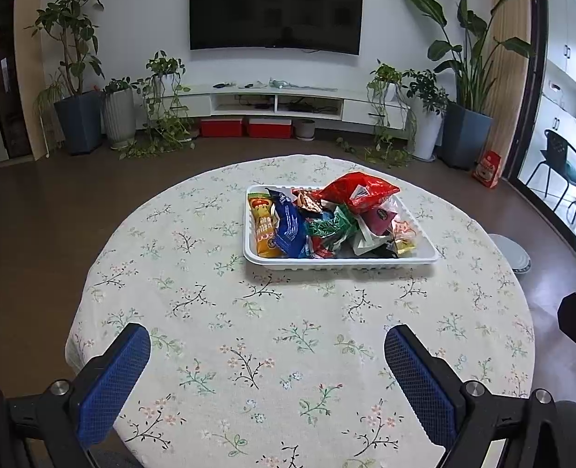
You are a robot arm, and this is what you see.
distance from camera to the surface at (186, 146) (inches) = 87.8
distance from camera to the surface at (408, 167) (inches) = 84.9
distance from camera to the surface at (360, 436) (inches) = 8.5
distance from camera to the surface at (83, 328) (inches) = 11.0
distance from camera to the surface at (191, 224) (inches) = 18.6
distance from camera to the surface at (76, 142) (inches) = 79.9
